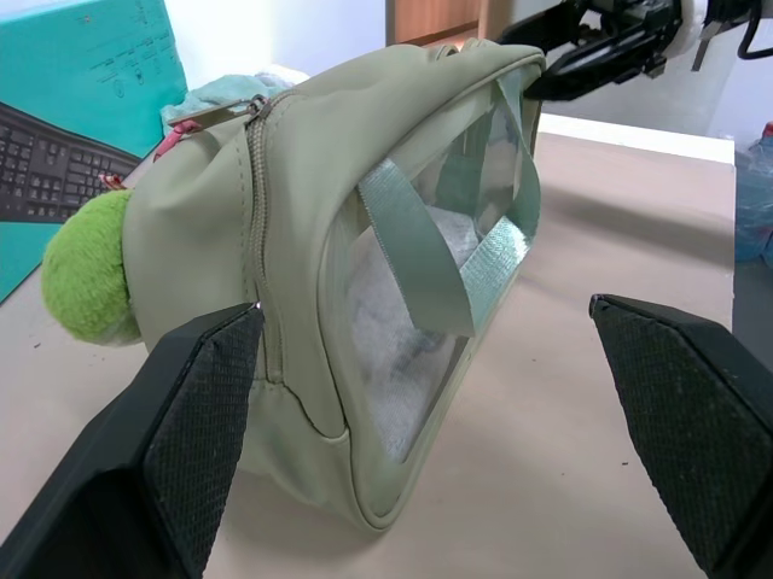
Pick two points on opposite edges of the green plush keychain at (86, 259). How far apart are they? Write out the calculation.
Real size ≈ 4.5 cm
Edges: (83, 206), (93, 343)
Apparent size = √((93 - 83)² + (343 - 206)²) = 137 px
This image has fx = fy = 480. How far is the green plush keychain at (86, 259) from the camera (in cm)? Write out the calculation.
Depth = focal length × real size / apparent size = 480 × 4.5 / 137 = 15.8 cm
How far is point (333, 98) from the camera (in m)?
0.166
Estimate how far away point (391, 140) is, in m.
0.165
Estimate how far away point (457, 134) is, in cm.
20.8
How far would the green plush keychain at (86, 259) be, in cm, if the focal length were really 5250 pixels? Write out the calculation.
Depth = focal length × real size / apparent size = 5250 × 4.5 / 137 = 172.4 cm
